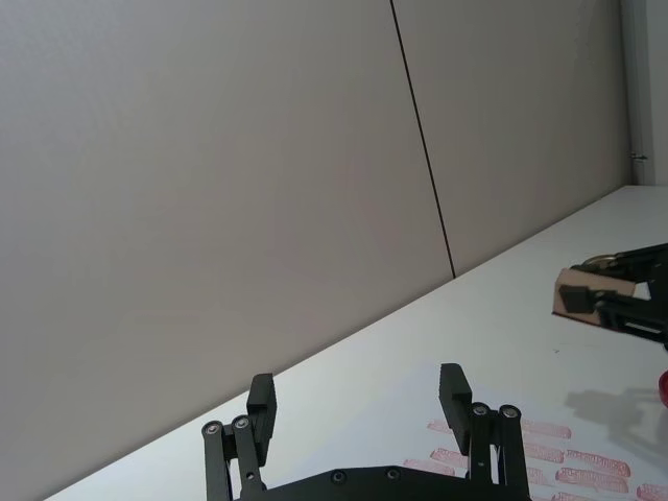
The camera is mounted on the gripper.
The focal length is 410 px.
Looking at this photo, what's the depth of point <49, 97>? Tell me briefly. The range from the camera to point <49, 97> is 360 mm.
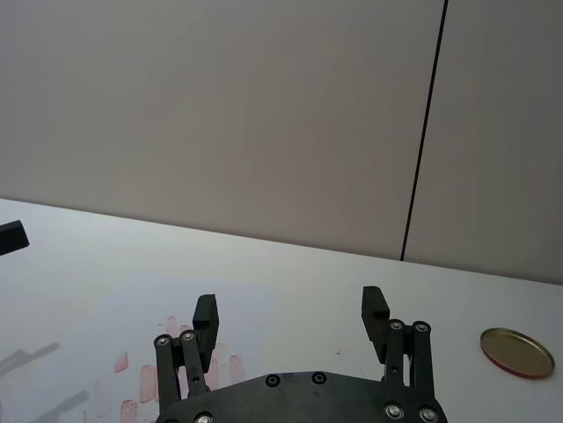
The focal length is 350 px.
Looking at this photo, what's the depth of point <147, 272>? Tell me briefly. The range from the camera to point <147, 272> is 489 mm.
